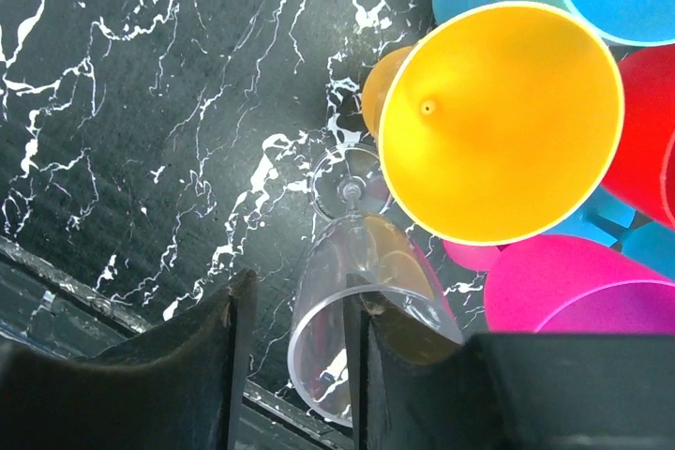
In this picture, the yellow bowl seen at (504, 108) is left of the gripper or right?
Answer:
right
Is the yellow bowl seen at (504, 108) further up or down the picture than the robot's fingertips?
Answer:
up
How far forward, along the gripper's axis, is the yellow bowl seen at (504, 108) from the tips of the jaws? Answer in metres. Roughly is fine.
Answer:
0.09
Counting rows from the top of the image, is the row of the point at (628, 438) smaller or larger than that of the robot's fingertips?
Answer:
larger
